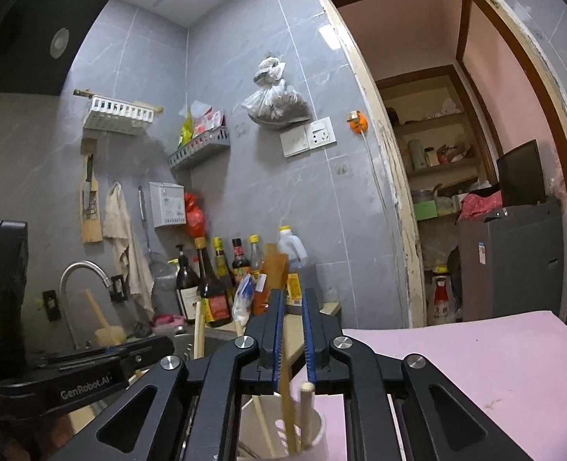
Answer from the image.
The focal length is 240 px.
Q: Which object, the white cup at pixel <279, 430> or pixel <96, 235>, has more distance to the camera?
A: pixel <96, 235>
Q: Which sits further from the lens, pixel <205, 273> or pixel <422, 245>?
A: pixel <422, 245>
Q: How far is pixel <96, 235> from the white cup at pixel <279, 430>, in centimeters? Digits only.
A: 72.8
